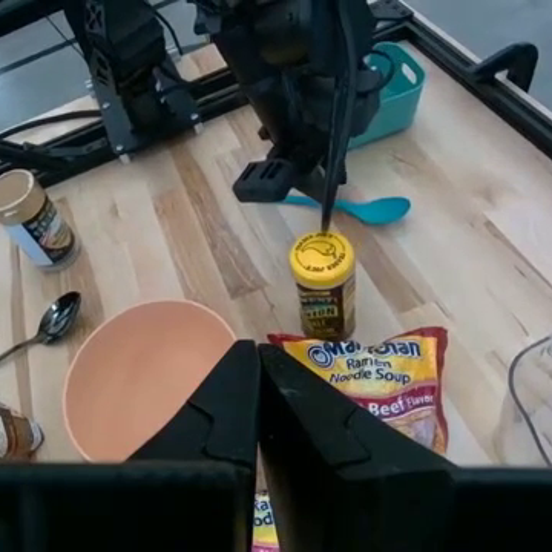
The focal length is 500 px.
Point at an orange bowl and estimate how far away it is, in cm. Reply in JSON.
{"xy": [147, 354], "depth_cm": 45.5}
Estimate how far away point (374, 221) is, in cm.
51.3
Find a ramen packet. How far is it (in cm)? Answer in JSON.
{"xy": [387, 374], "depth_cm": 36.1}
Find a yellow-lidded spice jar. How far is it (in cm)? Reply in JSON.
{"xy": [322, 253], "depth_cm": 37.6}
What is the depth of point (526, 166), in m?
0.509
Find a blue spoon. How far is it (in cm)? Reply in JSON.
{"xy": [381, 212], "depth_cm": 51.7}
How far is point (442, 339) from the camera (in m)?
0.391
